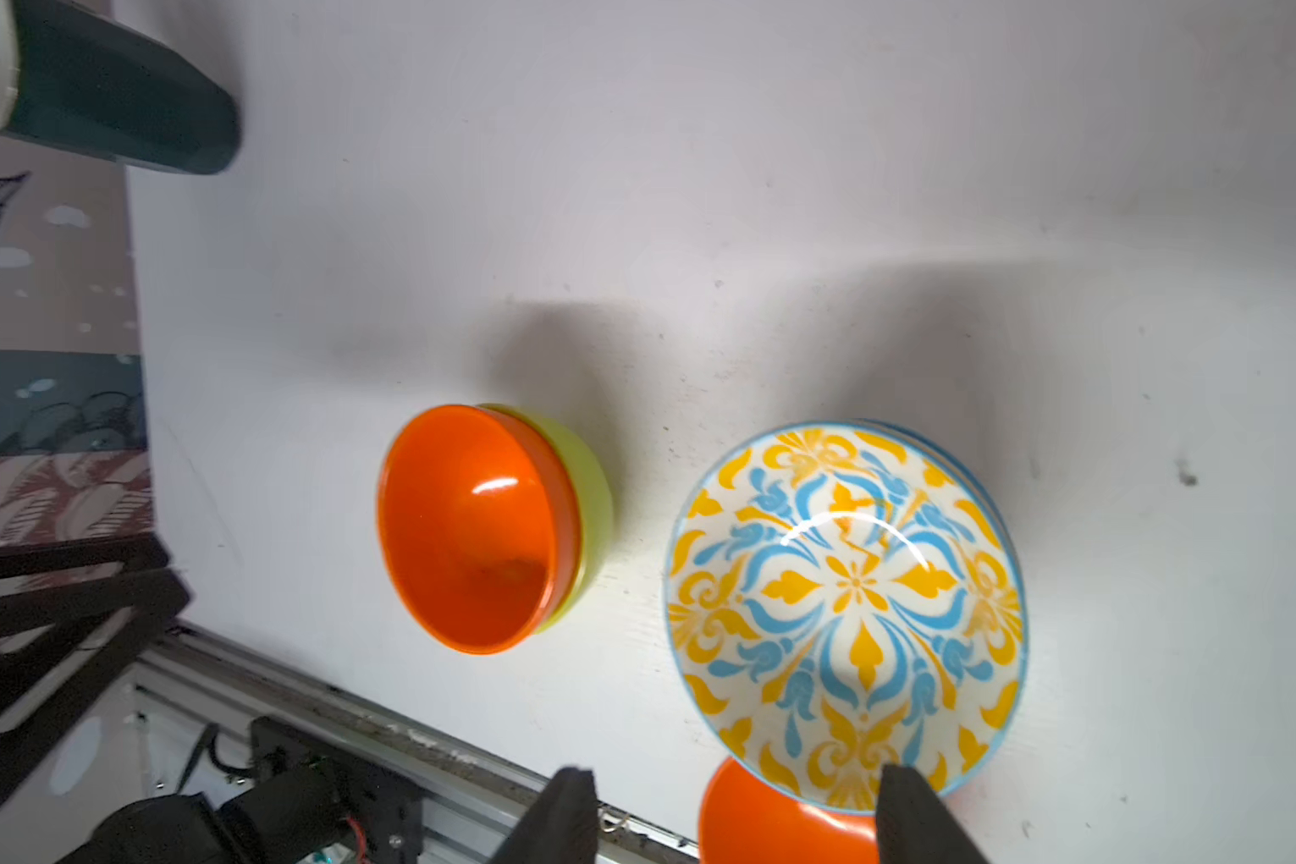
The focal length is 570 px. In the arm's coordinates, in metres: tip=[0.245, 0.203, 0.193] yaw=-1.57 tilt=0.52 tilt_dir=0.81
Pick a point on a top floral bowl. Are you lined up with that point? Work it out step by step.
Top floral bowl: pixel (842, 572)
Going straight down, the gripper lands at: (872, 573)
Error right in the image ≈ -0.011 m
Error up in the image ≈ -0.001 m
Image right, in the arm's axes = (cos(yaw), sin(yaw)) = (cos(-1.57), sin(-1.57)) = (0.001, -1.000)
Image up, in the arm's axes = (-sin(yaw), cos(yaw)) = (1.000, 0.001)
Move = error right × image right + error up × image up = -0.011 × (0.001, -1.000) + (-0.001) × (1.000, 0.001) = (-0.001, 0.011) m
New position = tip + move = (0.245, 0.203) + (-0.001, 0.011) = (0.244, 0.214) m
Distance to move = √((-0.001)² + 0.011²) = 0.011 m
Lined up (within 0.02 m)? 0.011 < 0.02, so yes
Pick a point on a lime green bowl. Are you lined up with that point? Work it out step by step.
Lime green bowl: pixel (593, 498)
Going straight down, the gripper lands at: (872, 573)
Error right in the image ≈ -0.138 m
Error up in the image ≈ 0.018 m
Image right, in the arm's axes = (cos(yaw), sin(yaw)) = (cos(-1.57), sin(-1.57)) = (0.001, -1.000)
Image up, in the arm's axes = (-sin(yaw), cos(yaw)) = (1.000, 0.001)
Move = error right × image right + error up × image up = -0.138 × (0.001, -1.000) + 0.018 × (1.000, 0.001) = (0.018, 0.138) m
New position = tip + move = (0.245, 0.203) + (0.018, 0.138) = (0.263, 0.341) m
Distance to move = √(0.018² + 0.138²) = 0.139 m
Lined up (within 0.02 m)? 0.139 ≥ 0.02, so no
